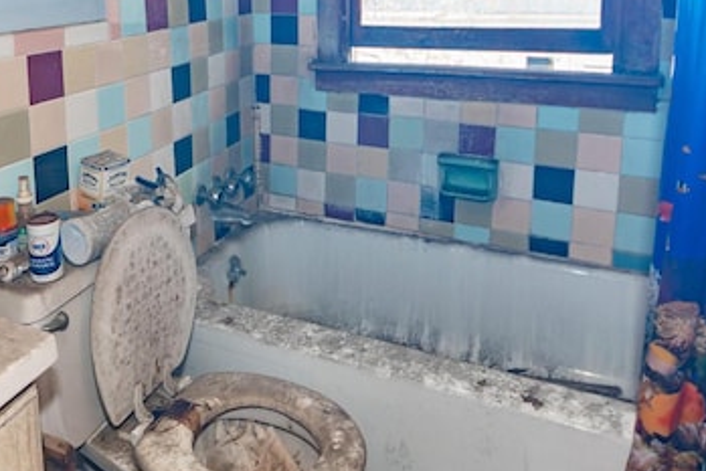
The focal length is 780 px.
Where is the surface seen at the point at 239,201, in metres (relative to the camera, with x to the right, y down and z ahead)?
(-0.36, -0.11, 2.42)

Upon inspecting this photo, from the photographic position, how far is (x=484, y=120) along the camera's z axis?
7.43 feet

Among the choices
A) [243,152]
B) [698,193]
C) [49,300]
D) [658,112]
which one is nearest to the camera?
[49,300]

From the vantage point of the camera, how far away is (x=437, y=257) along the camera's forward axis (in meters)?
2.38

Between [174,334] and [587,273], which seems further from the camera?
[587,273]

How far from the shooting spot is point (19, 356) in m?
1.03

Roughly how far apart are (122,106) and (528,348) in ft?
4.34

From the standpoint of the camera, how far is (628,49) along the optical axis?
207 centimetres

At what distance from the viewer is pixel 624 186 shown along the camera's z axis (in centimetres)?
218

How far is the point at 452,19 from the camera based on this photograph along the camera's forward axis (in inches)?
89.5

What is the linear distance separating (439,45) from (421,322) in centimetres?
83

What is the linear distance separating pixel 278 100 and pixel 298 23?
0.26m

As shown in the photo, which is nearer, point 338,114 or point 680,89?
point 680,89

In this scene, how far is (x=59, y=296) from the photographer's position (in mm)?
1360

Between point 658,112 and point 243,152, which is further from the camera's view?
point 243,152

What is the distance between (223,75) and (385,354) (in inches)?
40.4

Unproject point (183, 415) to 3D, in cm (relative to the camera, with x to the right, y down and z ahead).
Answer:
(-34, 36, 156)

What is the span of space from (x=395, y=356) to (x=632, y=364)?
789mm

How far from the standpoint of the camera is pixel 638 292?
2.19 m

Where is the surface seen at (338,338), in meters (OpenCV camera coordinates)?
(-0.04, 0.24, 1.83)

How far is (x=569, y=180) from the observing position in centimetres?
223

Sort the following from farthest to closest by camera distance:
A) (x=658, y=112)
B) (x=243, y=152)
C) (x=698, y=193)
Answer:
(x=243, y=152)
(x=658, y=112)
(x=698, y=193)

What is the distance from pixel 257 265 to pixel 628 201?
1.08 m
